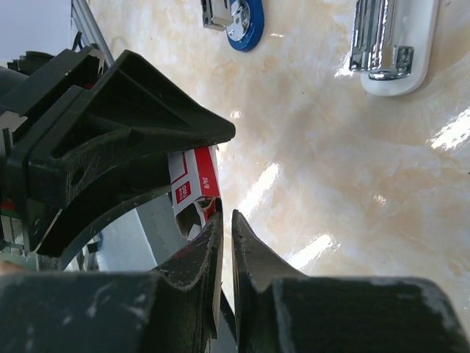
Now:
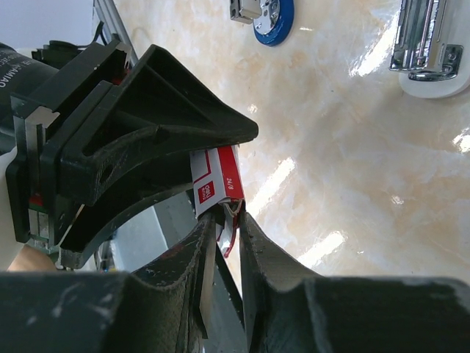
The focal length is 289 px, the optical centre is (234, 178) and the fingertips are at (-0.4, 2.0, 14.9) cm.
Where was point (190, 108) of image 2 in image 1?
[165, 112]
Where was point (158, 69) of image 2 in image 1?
[132, 73]
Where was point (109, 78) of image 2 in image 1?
[81, 83]
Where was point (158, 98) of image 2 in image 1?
[133, 103]
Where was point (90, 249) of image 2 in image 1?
[69, 255]
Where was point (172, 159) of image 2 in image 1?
[151, 163]
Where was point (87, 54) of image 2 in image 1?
[57, 60]
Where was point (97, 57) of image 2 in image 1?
[68, 63]
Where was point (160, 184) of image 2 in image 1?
[139, 188]
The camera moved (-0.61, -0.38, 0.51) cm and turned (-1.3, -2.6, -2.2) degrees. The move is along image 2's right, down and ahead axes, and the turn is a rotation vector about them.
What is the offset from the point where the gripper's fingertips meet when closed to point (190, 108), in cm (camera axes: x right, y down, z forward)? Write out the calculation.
Match in image 1: (165, 112)
Lens distortion: small
Corrected for the turn = (165, 112) rotated by (1.3, 2.6, 2.2) degrees = (181, 103)
Disparity in x = 181 − 190 = -9 px, too small to triangulate
Depth ≈ 15.6 cm
Right of the camera = (x − centre x) × depth ÷ focal length = (190 − 234) × 15.6 ÷ 289 = -2.4 cm
Down from the camera = (y − centre y) × depth ÷ focal length = (108 − 178) × 15.6 ÷ 289 = -3.8 cm
From the fingertips = (right, down, depth) − fingertips = (-2.4, -3.8, 15.6) − (-0.4, 2.0, 14.9) = (-2.0, -5.8, 0.7) cm
Between the fingers? no
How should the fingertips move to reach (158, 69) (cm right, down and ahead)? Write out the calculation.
Match in image 1: (132, 73)
Lens distortion: small
Corrected for the turn = (132, 73) rotated by (1.3, 2.6, 2.2) degrees = (150, 64)
Disparity in x = 150 − 158 = -8 px, too small to triangulate
Depth ≈ 15.8 cm
Right of the camera = (x − centre x) × depth ÷ focal length = (158 − 234) × 15.8 ÷ 289 = -4.2 cm
Down from the camera = (y − centre y) × depth ÷ focal length = (69 − 178) × 15.8 ÷ 289 = -6.0 cm
From the fingertips = (right, down, depth) − fingertips = (-4.2, -6.0, 15.8) − (-0.4, 2.0, 14.9) = (-3.8, -8.0, 0.9) cm
Between the fingers? no
